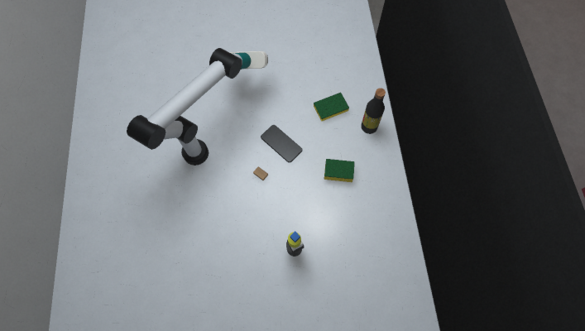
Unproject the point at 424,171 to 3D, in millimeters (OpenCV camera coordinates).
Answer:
(641, 30, 1998)

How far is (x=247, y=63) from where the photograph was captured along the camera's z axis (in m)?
1.35

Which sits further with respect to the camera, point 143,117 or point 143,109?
point 143,109

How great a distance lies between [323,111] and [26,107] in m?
0.93

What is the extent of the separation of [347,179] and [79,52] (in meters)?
1.13

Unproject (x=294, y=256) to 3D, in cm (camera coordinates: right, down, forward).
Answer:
(0.6, 28.5, 131.7)

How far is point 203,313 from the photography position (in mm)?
1266

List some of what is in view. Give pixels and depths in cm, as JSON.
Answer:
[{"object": "phone", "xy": [281, 143], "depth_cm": 145.9}, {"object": "bottle", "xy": [373, 112], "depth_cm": 134.2}, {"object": "sponge", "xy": [331, 107], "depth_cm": 149.1}]

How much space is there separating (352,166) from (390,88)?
1.21m

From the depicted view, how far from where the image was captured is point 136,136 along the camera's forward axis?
109.8 centimetres

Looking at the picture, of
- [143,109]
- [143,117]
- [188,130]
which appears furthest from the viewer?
[143,109]

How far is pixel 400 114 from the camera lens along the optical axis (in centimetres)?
231.4

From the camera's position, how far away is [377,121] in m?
1.39

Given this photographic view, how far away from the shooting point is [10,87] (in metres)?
1.19

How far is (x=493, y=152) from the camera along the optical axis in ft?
4.33

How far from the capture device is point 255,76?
61.93 inches

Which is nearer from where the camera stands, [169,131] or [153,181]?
[169,131]

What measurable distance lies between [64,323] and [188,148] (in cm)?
62.9
